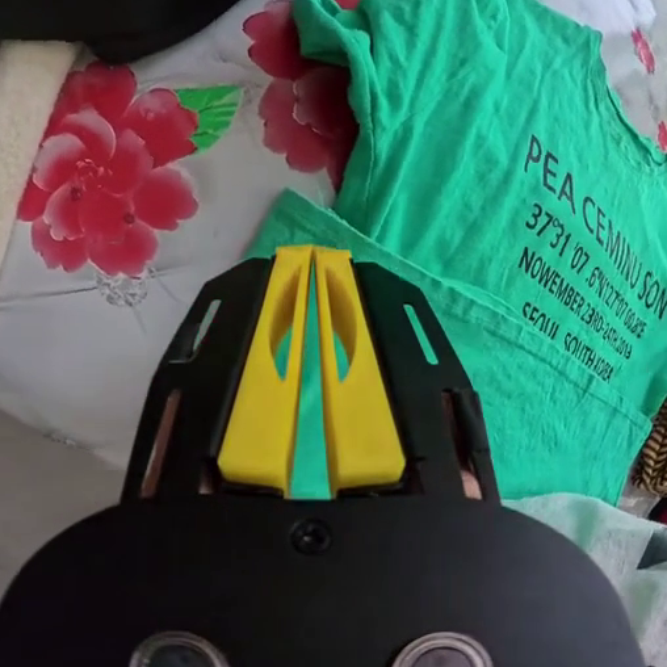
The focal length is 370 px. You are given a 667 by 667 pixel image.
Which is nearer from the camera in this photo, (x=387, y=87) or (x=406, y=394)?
(x=406, y=394)

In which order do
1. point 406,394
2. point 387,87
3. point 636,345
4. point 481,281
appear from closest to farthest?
point 406,394 < point 387,87 < point 481,281 < point 636,345

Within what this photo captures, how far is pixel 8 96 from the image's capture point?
118mm

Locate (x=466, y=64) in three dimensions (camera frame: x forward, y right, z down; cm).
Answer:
(19.7, 9.5, -17.7)

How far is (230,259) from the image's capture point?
0.707 feet

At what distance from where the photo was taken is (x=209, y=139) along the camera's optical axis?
0.192 meters

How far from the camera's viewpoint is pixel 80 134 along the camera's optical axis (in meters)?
0.166

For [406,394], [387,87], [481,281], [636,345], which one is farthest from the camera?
[636,345]

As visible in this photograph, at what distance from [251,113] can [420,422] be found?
0.670 ft

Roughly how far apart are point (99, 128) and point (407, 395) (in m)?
0.223

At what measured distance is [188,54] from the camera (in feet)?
0.560

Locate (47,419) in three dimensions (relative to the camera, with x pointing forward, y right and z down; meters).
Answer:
(0.206, -0.190, 0.069)

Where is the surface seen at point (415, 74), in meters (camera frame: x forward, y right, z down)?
(0.187, 0.053, -0.157)

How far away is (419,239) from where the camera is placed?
0.243m

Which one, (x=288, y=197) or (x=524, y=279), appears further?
(x=524, y=279)

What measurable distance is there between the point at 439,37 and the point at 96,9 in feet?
0.672

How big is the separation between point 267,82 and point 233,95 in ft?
0.079

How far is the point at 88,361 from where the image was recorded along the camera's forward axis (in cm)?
20.0

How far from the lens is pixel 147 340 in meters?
0.210

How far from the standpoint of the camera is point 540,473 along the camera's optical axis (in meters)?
0.371

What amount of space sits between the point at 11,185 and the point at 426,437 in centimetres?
22.9

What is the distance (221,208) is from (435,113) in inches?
6.06
